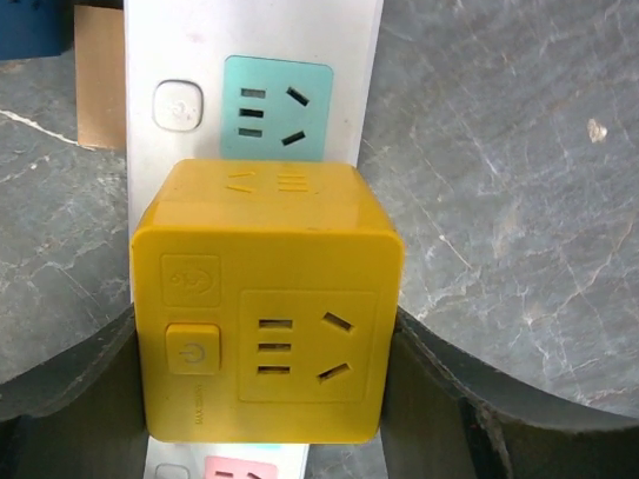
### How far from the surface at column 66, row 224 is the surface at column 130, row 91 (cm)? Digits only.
8.5

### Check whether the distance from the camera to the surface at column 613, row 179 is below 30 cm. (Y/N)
Y

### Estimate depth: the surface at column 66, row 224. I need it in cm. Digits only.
21.2

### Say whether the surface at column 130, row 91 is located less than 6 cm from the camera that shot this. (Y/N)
N

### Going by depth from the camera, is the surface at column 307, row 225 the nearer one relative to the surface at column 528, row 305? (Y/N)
Y

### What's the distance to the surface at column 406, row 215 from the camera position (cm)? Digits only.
21.9

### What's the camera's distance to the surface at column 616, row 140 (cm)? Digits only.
21.2

